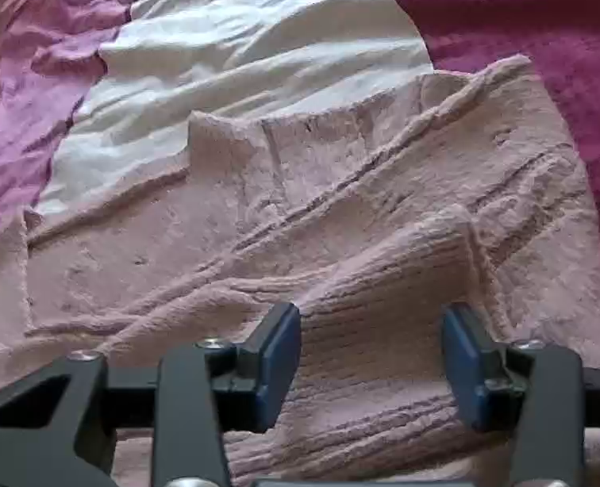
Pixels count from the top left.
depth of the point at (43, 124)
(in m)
I'd estimate 0.535 m.

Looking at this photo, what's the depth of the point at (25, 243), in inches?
I'd estimate 13.8 in.

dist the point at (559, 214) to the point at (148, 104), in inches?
Somewhere around 12.5 in.

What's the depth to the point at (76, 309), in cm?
The point at (76, 309) sits about 28.1 cm away.

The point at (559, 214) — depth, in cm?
17.2 cm or so.

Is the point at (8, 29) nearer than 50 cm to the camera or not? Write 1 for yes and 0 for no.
0

